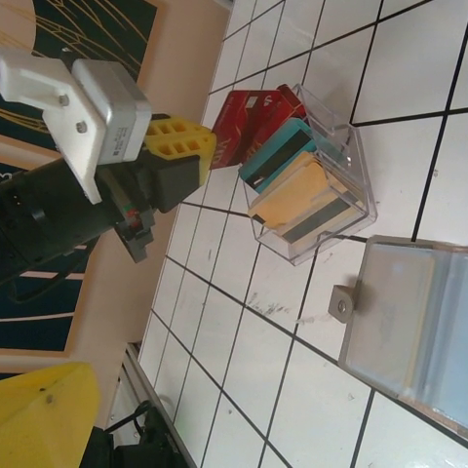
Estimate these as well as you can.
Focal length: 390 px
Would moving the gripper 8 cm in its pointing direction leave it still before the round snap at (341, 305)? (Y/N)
Y.
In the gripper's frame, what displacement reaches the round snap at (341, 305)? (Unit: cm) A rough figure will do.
4 cm right, 10 cm down, 16 cm forward.
